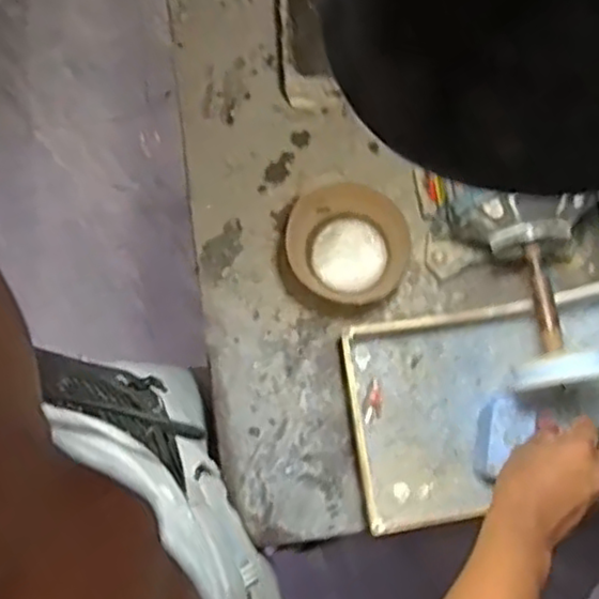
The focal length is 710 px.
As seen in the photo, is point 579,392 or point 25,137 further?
point 25,137

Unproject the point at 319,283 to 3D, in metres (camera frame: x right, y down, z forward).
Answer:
(0.021, -0.017, 0.726)

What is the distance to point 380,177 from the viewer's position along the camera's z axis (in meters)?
0.786

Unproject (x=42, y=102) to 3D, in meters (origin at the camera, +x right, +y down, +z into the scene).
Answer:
(-0.566, -0.438, 1.586)

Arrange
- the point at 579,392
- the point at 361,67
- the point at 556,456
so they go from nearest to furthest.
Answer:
the point at 361,67, the point at 556,456, the point at 579,392

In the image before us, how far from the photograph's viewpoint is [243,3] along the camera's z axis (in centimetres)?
80.6

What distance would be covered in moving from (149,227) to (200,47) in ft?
2.543

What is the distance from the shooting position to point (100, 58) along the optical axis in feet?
5.202

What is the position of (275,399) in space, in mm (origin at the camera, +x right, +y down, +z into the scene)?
(-24, 101, 746)

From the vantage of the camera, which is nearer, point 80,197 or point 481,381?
point 481,381

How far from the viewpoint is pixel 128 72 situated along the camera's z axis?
1.584 meters

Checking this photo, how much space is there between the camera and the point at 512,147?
7.71 inches

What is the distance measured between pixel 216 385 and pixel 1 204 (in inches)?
40.98

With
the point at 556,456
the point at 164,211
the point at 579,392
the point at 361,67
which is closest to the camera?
the point at 361,67

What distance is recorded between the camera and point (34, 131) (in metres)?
1.587

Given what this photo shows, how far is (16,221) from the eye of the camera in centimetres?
157.8

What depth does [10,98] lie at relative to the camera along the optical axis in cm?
158.6

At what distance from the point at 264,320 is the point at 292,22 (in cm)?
32.5

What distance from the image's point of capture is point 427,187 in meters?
0.751

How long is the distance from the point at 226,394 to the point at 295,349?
8.5 centimetres

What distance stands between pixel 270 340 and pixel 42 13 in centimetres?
119.3

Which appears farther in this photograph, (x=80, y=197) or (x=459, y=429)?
(x=80, y=197)

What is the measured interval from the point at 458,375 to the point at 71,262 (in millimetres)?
1088
